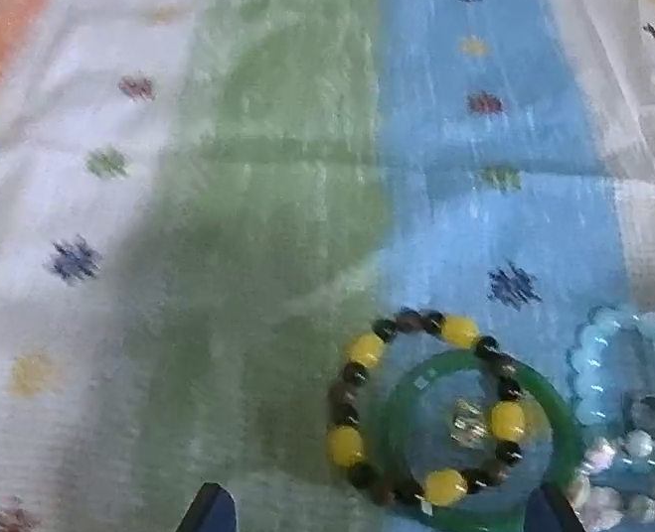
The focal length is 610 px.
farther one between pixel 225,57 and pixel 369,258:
Pixel 225,57
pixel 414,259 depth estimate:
258 mm
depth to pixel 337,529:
192 mm
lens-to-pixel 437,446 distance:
213 mm
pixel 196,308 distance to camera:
238 mm
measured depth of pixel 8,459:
193 mm
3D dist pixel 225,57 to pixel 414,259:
163 mm
